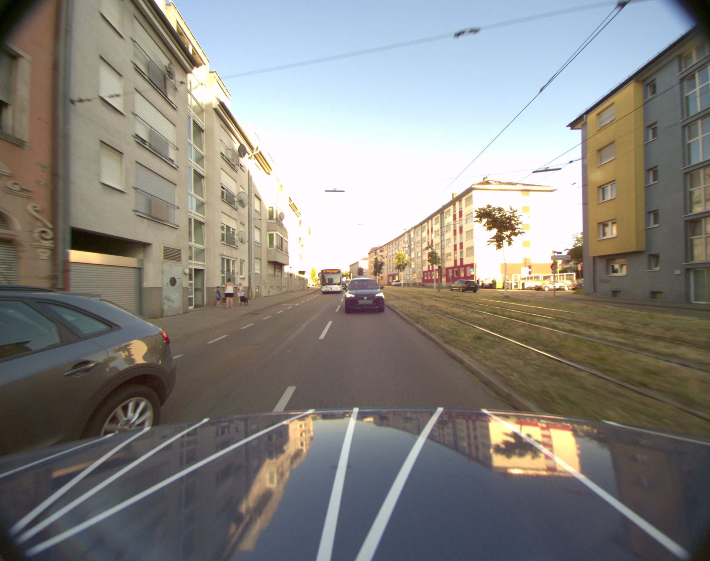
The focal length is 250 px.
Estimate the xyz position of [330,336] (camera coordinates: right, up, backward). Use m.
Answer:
(-0.77, -1.59, -7.47)

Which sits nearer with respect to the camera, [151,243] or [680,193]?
[151,243]

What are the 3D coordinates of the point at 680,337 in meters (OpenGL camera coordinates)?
(7.51, -1.26, -5.78)

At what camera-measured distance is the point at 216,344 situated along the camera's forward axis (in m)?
6.94

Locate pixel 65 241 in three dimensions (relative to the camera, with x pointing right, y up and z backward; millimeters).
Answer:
(-7925, 1137, -6781)

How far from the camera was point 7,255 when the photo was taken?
5963mm

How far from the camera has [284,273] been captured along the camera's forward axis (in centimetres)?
3048

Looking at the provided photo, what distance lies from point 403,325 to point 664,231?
62.5ft

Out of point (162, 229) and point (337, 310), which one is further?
point (337, 310)

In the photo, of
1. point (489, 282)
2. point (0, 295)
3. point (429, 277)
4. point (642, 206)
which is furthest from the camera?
point (429, 277)

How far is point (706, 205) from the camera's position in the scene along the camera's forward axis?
13677 millimetres

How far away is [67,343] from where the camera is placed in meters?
1.90

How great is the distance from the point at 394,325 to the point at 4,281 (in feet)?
33.9

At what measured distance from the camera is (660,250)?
15.6 meters

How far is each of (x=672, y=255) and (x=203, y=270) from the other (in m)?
27.8

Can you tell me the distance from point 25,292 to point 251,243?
14.4m

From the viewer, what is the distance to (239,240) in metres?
16.8

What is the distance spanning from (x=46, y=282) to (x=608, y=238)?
29.6 meters

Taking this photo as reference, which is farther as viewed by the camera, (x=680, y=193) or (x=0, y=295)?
(x=680, y=193)

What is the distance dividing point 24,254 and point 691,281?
28609 millimetres

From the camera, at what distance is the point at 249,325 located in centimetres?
986

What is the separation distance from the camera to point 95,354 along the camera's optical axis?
6.47ft

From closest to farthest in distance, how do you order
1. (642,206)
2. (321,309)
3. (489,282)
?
(321,309) → (642,206) → (489,282)
